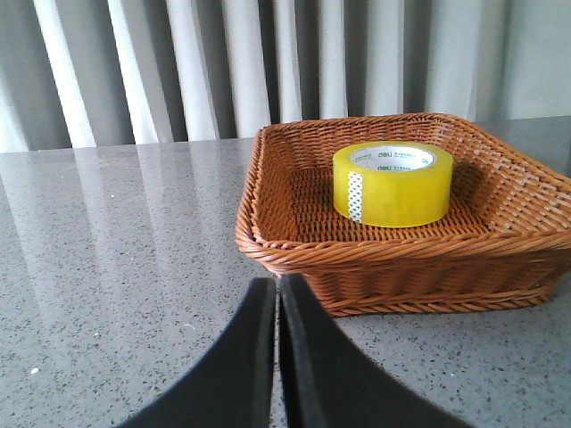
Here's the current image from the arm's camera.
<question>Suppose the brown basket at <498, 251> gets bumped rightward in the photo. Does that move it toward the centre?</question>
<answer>no</answer>
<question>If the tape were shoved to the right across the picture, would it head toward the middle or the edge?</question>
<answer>the edge</answer>
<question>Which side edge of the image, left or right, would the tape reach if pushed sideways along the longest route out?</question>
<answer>left</answer>
